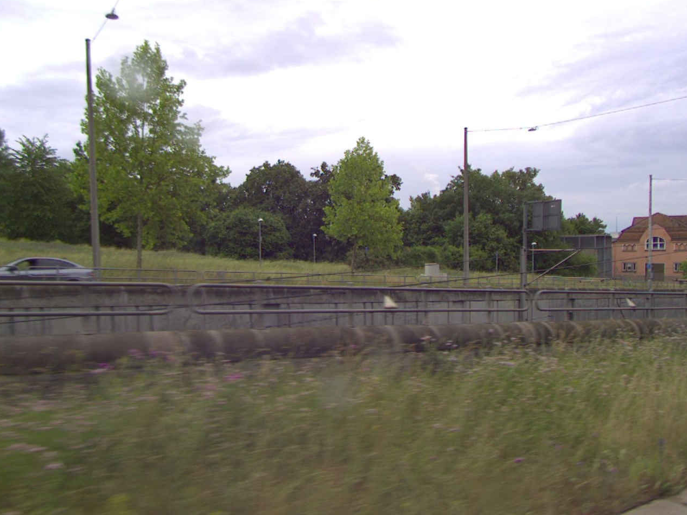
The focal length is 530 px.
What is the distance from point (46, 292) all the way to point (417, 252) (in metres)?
47.6

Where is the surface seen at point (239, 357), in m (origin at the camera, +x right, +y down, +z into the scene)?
(-0.93, 0.86, 4.67)

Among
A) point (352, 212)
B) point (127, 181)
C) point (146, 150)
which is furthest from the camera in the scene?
point (352, 212)

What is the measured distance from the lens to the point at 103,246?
44318mm

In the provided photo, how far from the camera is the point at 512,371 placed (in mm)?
5368

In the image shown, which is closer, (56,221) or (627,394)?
(627,394)

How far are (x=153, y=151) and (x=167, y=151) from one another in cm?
192

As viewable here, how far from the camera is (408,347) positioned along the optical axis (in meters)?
5.44

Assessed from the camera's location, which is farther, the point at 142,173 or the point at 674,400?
the point at 142,173

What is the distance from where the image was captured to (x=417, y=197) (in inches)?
3022

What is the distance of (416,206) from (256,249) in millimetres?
31624

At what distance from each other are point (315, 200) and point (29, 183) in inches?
1154

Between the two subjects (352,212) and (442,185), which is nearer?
(352,212)

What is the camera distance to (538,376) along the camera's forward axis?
5.48 metres

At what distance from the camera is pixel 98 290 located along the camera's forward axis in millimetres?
13889

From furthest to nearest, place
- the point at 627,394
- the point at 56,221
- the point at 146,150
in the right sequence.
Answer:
the point at 56,221
the point at 146,150
the point at 627,394

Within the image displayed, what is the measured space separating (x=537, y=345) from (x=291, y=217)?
2168 inches

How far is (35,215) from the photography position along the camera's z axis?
168 feet

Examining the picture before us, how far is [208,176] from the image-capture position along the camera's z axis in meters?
29.6

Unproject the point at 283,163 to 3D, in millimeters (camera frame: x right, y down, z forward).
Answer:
(-7331, -10908, 64019)

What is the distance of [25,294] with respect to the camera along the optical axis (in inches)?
501

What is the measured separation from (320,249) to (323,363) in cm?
5538

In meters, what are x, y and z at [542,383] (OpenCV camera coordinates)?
(1.83, 1.13, 5.12)
